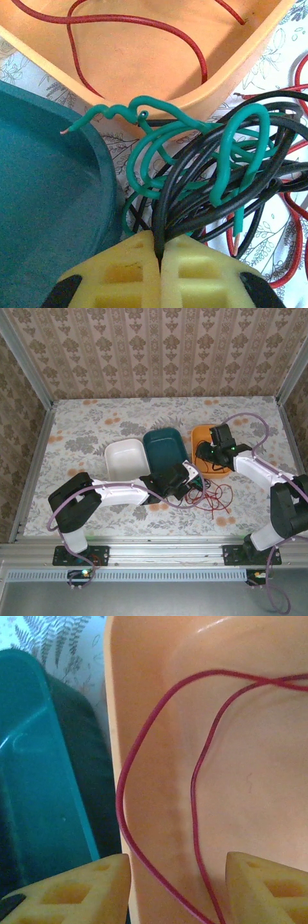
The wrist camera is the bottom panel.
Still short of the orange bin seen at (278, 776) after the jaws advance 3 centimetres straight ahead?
Yes

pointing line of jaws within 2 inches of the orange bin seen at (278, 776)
No

